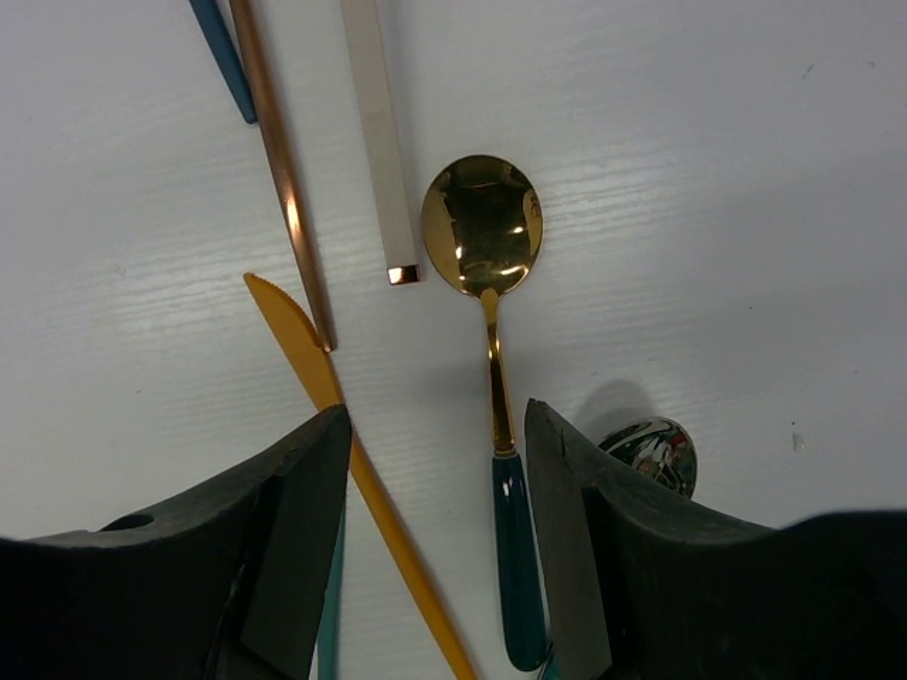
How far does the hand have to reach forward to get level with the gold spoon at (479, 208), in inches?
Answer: 2.7 inches ahead.
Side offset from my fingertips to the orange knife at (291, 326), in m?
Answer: Something like 0.054 meters to the left.
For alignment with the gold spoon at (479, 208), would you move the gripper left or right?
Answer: Right.
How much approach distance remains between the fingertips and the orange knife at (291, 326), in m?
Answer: That'd be 0.054 meters.
